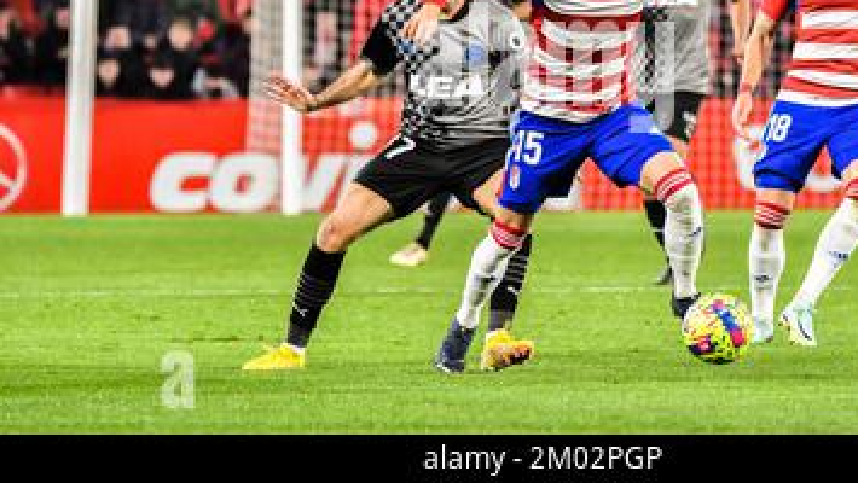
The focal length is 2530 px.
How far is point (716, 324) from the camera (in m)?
10.38
